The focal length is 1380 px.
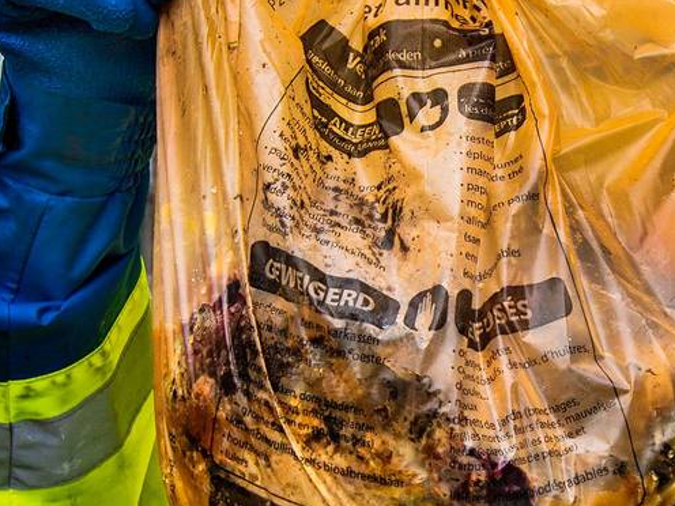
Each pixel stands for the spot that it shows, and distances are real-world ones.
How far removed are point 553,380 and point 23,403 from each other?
57 cm

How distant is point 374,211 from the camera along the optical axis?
120 centimetres

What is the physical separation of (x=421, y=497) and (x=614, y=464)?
0.52ft

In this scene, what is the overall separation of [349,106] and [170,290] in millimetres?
244

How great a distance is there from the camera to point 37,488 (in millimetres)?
1416

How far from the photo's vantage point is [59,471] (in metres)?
1.42

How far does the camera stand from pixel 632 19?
126 centimetres

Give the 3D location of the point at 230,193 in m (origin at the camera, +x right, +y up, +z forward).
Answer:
(-0.10, 0.05, 1.28)

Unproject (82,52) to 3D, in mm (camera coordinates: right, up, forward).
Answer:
(-246, 195, 1368)

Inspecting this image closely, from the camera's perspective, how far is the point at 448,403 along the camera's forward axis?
1.12 m

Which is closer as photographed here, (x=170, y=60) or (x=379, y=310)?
(x=379, y=310)

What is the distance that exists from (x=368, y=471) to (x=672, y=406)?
0.86ft

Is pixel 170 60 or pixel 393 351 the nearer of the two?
pixel 393 351

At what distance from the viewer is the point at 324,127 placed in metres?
1.25

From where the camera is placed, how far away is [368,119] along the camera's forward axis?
124cm

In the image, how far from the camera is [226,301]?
1223 millimetres

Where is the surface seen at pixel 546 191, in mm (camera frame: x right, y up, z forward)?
(186, 55, 1215)

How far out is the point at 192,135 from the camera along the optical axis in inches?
53.4

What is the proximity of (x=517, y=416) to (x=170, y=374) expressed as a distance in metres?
0.33

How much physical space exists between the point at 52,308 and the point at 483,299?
1.53 ft
